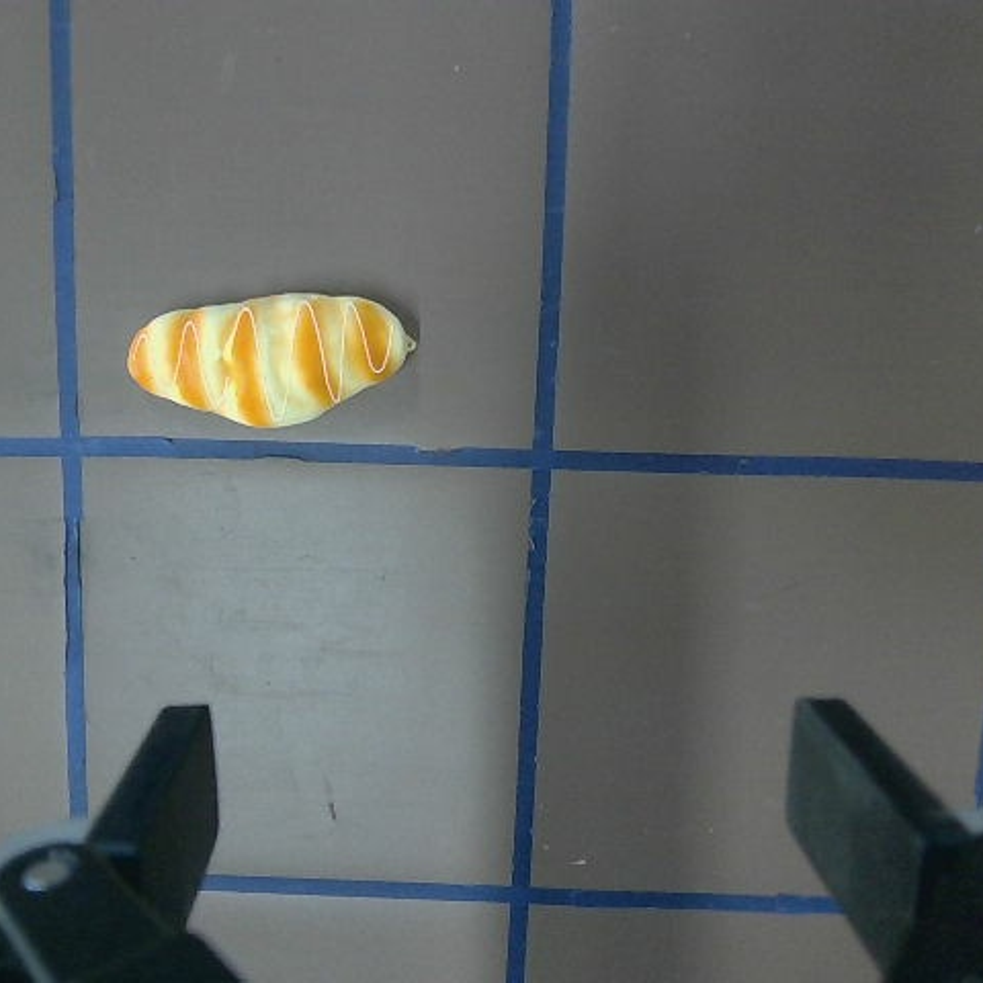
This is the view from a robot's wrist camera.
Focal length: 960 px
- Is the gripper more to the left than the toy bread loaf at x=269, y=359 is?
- No
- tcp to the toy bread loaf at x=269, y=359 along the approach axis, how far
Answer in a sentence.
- To be level with the toy bread loaf at x=269, y=359, the gripper must still advance 12 in.
